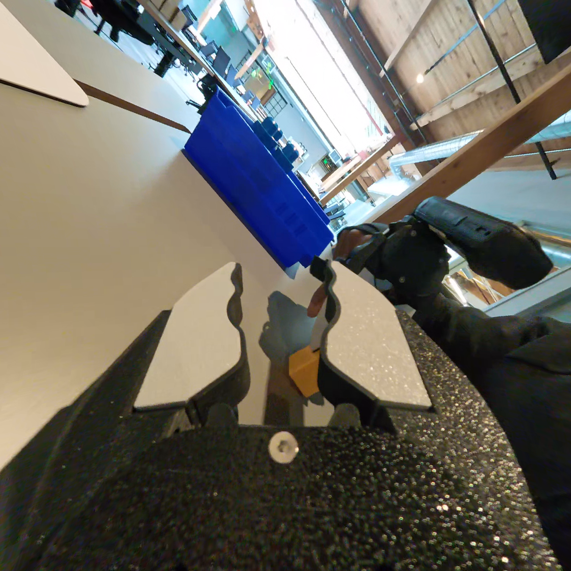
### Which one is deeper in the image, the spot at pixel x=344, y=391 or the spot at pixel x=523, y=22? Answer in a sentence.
The more distant is the spot at pixel x=523, y=22.

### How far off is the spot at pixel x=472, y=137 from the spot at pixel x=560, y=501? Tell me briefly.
About 3.947 meters.

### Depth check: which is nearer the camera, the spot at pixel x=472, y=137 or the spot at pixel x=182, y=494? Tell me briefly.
The spot at pixel x=182, y=494, I think.

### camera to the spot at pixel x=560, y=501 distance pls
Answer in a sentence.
That's 0.221 meters.

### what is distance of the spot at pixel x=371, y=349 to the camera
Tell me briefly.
Looks like 0.078 meters.

